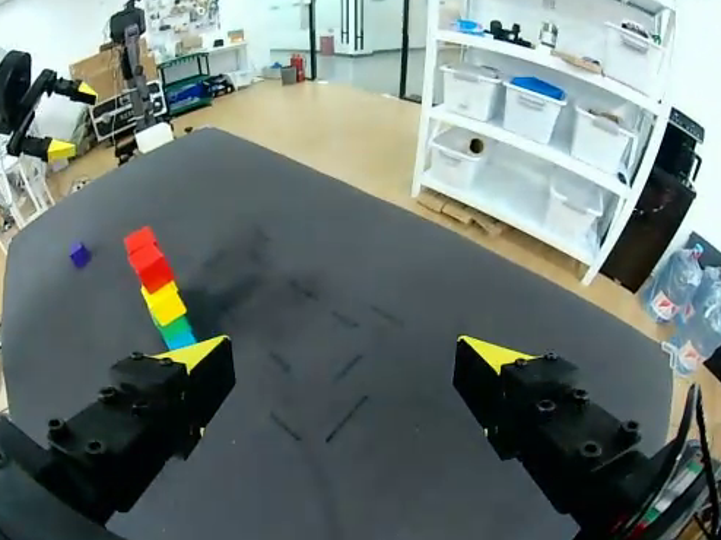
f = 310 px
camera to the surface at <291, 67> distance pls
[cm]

335 centimetres

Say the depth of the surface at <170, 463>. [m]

0.21 metres

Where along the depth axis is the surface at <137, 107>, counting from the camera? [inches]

74 inches

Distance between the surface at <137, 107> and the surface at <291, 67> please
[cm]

221 centimetres

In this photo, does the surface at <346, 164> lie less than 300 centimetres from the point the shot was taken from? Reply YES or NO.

YES

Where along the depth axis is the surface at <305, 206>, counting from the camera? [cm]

48 centimetres

